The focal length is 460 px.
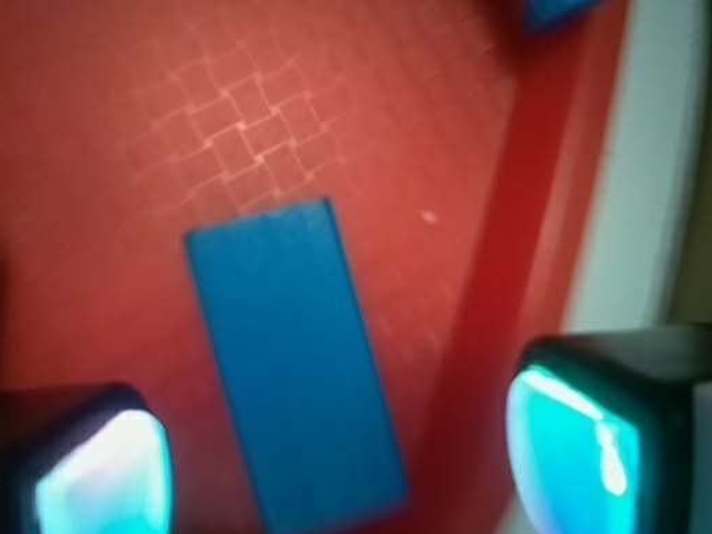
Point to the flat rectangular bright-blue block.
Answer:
[293, 369]

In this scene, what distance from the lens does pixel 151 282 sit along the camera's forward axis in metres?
0.10

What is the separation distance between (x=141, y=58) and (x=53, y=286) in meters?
0.05

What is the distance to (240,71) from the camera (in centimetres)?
10.1

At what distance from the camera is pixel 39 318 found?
9.1 cm

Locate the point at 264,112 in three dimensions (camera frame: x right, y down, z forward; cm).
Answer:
(-2.1, -3.5, 10.2)

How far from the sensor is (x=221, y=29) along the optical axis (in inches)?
3.95

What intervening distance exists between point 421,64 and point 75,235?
90 mm

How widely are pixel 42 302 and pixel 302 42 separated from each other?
0.08m

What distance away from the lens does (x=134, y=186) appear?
0.315ft

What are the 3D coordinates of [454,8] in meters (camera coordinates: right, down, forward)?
(0.025, -0.065, 0.112)

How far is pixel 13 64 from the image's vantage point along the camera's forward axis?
0.297ft

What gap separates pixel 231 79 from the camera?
3.97 inches

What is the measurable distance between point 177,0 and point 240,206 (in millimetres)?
50

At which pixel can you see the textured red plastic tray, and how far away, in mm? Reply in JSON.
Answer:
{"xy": [192, 77], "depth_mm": 99}

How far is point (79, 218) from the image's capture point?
0.306 feet
